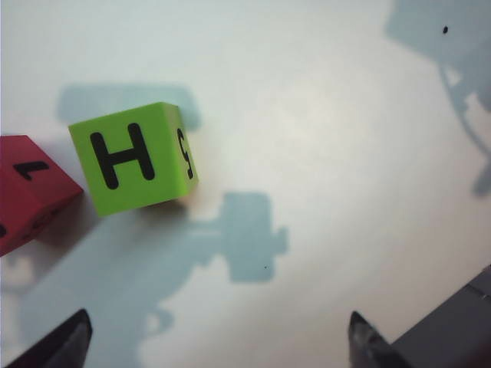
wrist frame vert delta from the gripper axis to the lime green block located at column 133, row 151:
up by 0.6 centimeters
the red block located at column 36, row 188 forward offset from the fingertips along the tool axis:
10.3 centimeters
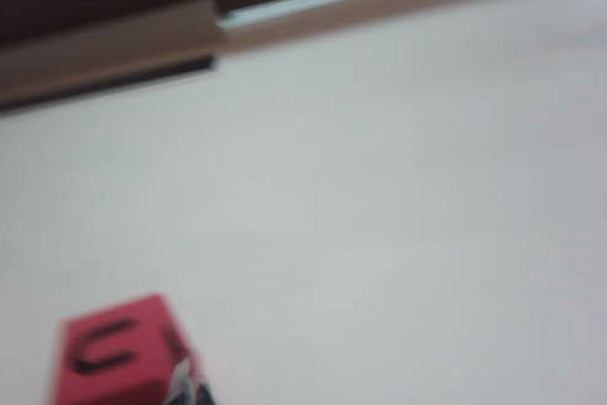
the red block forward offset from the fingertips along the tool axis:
10.3 centimeters
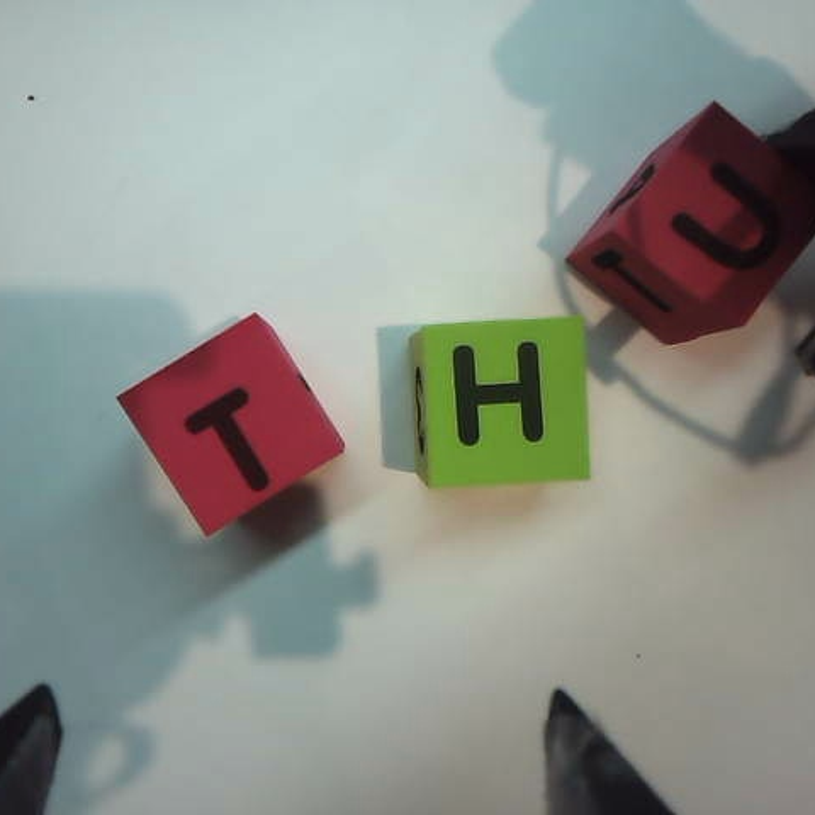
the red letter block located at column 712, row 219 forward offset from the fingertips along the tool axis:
17.4 centimeters
